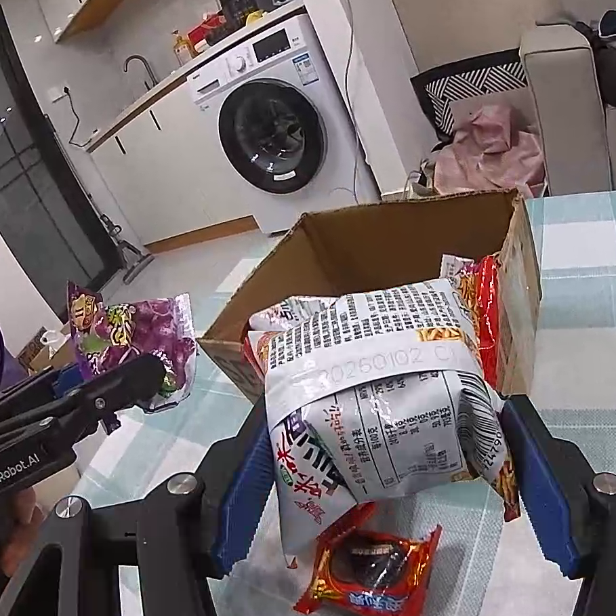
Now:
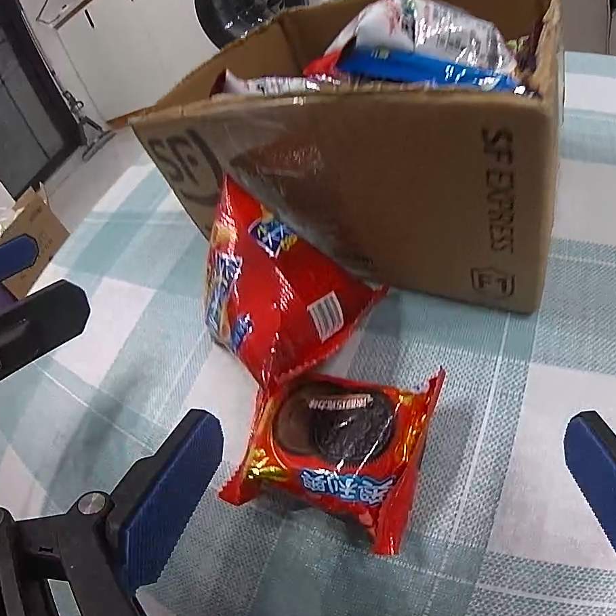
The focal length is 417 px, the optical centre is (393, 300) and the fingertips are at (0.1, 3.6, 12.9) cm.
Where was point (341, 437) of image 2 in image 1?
[373, 571]
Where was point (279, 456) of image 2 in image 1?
[333, 584]
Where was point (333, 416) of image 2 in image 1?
[367, 558]
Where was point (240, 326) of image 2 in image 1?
[302, 504]
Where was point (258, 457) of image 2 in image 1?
[320, 585]
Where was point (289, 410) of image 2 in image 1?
[339, 556]
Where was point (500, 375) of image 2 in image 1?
[484, 522]
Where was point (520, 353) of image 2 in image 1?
[499, 506]
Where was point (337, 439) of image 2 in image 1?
[371, 573]
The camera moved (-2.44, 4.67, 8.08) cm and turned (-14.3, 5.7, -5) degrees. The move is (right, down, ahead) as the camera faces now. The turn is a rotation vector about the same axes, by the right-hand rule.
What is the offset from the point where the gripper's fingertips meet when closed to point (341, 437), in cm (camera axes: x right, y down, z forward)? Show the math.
Match in image 1: (373, 571)
Lens distortion: too large to triangulate
Depth ≈ 14.1 cm
Right of the camera ≈ -1.8 cm
Down from the camera ≈ 4.8 cm
Offset = (right, down, depth) - fingertips = (-1.8, 4.8, 14.1) - (0.1, 3.6, 12.9) = (-1.9, 1.2, 1.2) cm
Between the fingers? maybe
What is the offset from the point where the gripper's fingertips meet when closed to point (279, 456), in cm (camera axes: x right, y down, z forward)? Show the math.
Match in image 1: (333, 584)
Lens distortion: too large to triangulate
Depth ≈ 14.0 cm
Right of the camera ≈ -4.1 cm
Down from the camera ≈ 5.7 cm
Offset = (right, down, depth) - fingertips = (-4.1, 5.7, 14.0) - (0.1, 3.6, 12.9) = (-4.2, 2.1, 1.1) cm
Between the fingers? no
